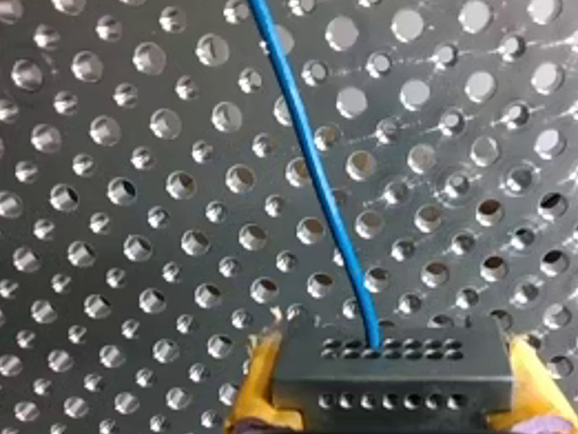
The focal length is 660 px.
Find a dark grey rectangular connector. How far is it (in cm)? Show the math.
Pixel: (426, 384)
Endpoints: (275, 376), (512, 376)
Apparent size = 512 - 275 = 237 px
Physical size ≈ 4.0 cm
Distance = focal length × physical size / apparent size = 660 × 4.0 / 237 = 11.1 cm
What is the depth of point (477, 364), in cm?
11.6
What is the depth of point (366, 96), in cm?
20.7
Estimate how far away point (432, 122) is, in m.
0.210
